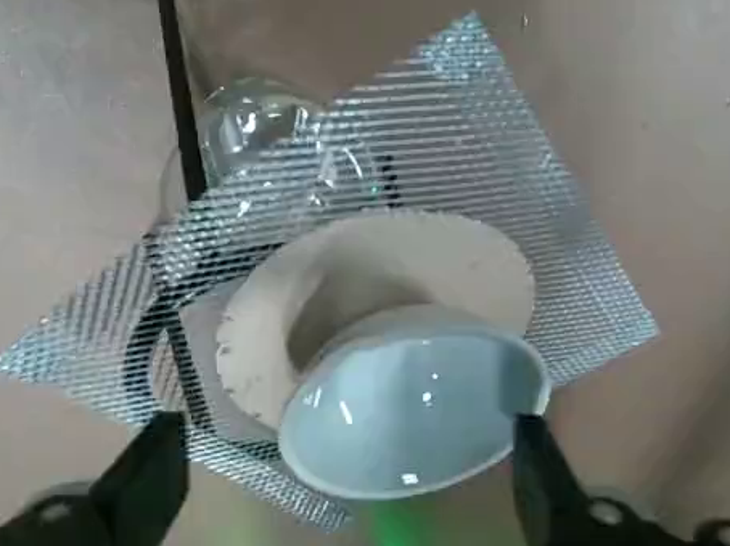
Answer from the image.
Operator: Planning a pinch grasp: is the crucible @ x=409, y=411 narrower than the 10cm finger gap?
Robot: Yes.
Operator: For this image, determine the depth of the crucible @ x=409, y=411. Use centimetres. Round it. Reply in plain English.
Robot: About 15cm.
